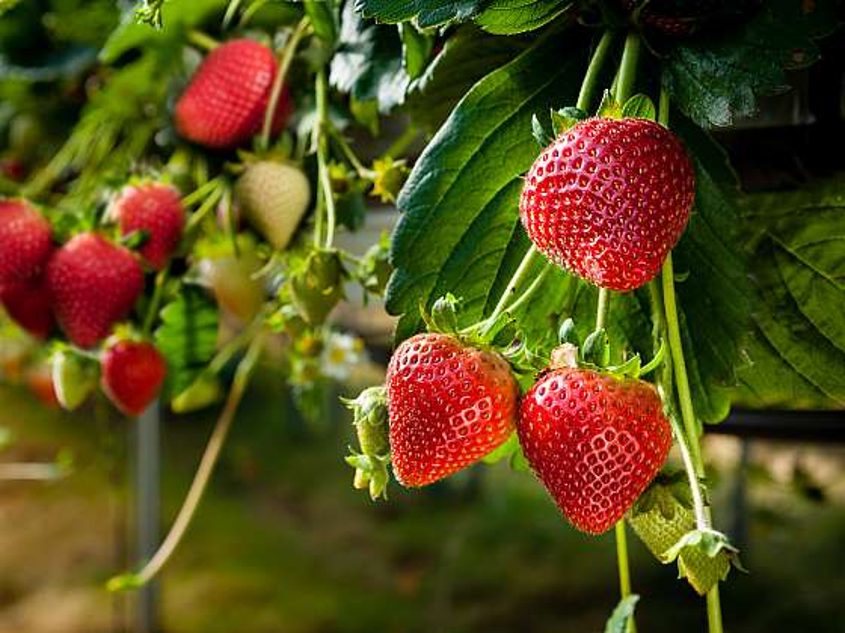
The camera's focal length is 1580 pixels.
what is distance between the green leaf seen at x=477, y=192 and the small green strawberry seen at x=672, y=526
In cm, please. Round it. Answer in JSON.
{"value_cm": 10}
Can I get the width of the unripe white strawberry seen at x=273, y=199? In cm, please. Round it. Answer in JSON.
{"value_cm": 2}
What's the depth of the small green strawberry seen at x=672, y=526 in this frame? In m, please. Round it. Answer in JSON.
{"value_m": 0.36}
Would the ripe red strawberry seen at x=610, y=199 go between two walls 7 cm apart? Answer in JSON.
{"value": true}
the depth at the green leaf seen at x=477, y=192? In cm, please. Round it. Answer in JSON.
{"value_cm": 39}
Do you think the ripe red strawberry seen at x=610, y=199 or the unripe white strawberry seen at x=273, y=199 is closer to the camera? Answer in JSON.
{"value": "ripe red strawberry"}
